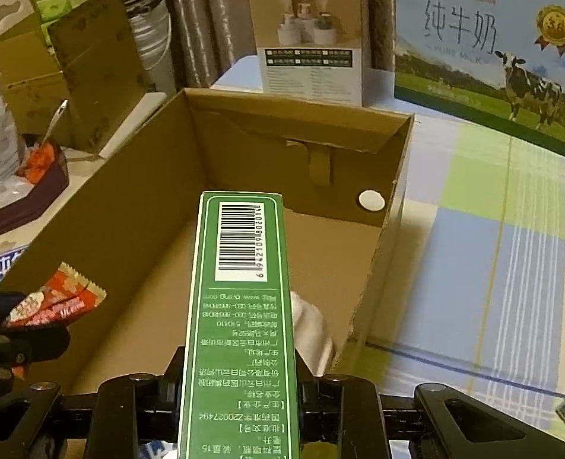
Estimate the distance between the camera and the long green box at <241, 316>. ~4.4 inches.
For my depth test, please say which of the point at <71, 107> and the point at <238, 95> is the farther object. The point at <71, 107>.
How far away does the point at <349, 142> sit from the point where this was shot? ~14.3 inches.
